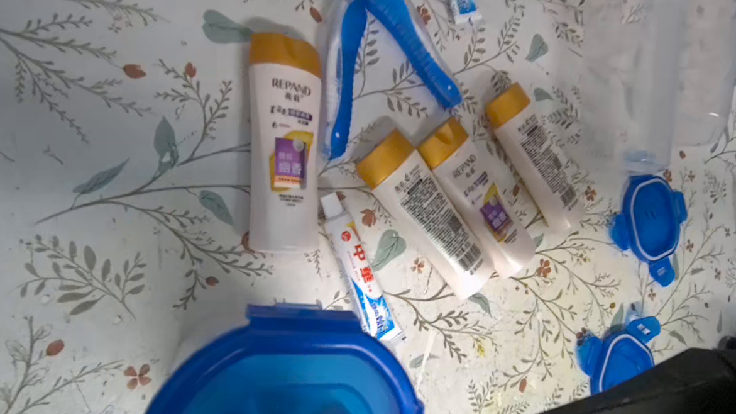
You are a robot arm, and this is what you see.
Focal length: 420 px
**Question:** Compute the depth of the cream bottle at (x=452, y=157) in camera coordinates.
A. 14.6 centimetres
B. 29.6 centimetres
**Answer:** B. 29.6 centimetres

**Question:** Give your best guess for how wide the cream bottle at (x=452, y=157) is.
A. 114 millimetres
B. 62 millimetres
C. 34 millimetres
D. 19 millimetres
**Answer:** C. 34 millimetres

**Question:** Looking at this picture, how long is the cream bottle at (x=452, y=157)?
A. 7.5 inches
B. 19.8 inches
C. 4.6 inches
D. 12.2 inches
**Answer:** C. 4.6 inches

